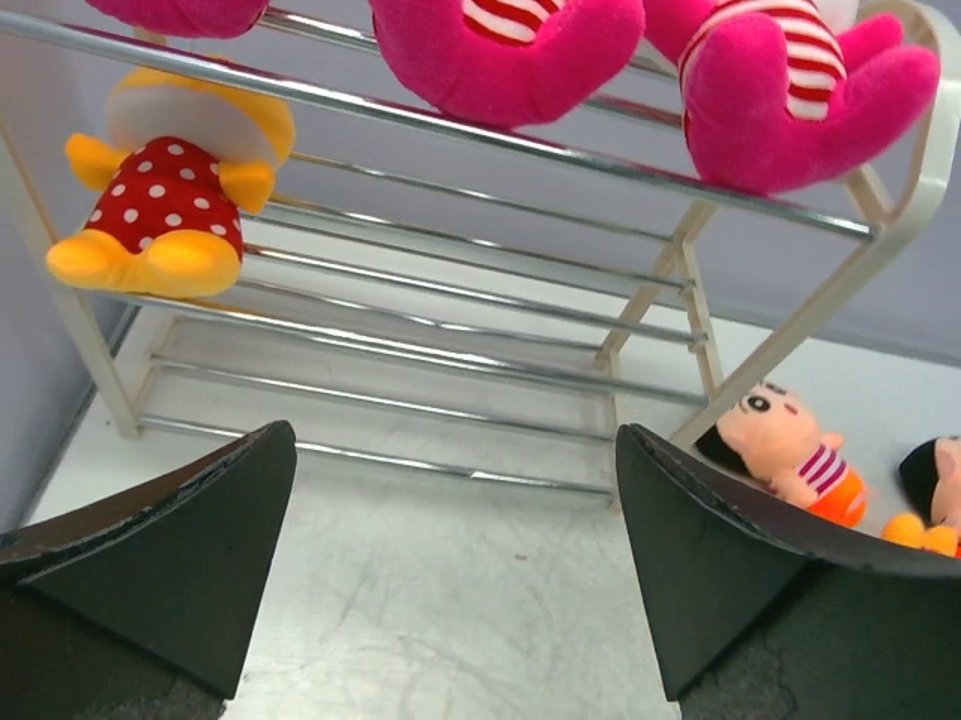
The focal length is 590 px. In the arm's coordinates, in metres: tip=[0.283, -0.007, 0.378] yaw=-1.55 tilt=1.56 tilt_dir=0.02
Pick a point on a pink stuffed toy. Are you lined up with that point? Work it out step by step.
Pink stuffed toy: pixel (499, 63)
Where the gripper would land if lowered straight down: (349, 693)
Error right in the image ≈ 0.006 m
Error up in the image ≈ 0.159 m
Image right, in the arm's axes = (cos(yaw), sin(yaw)) = (cos(-1.55), sin(-1.55)) = (0.021, -1.000)
Image up, in the arm's axes = (-sin(yaw), cos(yaw)) = (1.000, 0.021)
Move = error right * image right + error up * image up = 0.006 * (0.021, -1.000) + 0.159 * (1.000, 0.021) = (0.159, -0.003) m
Target = tip + move = (0.283, -0.007) + (0.159, -0.003) = (0.442, -0.010) m
Length of the move = sqrt(0.159^2 + (-0.003)^2) = 0.159 m
Lined up (within 0.02 m)? 0.159 >= 0.02, so no
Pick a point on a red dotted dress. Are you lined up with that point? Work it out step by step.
Red dotted dress: pixel (161, 191)
Where the gripper would land if lowered straight down: (349, 693)
Error right in the image ≈ -0.157 m
Error up in the image ≈ 0.206 m
Image right, in the arm's axes = (cos(yaw), sin(yaw)) = (cos(-1.55), sin(-1.55)) = (0.021, -1.000)
Image up, in the arm's axes = (-sin(yaw), cos(yaw)) = (1.000, 0.021)
Move = error right * image right + error up * image up = -0.157 * (0.021, -1.000) + 0.206 * (1.000, 0.021) = (0.203, 0.161) m
Target = tip + move = (0.283, -0.007) + (0.203, 0.161) = (0.486, 0.154) m
Length of the move = sqrt(0.203^2 + 0.161^2) = 0.259 m
Lined up (within 0.02 m)? 0.259 >= 0.02, so no
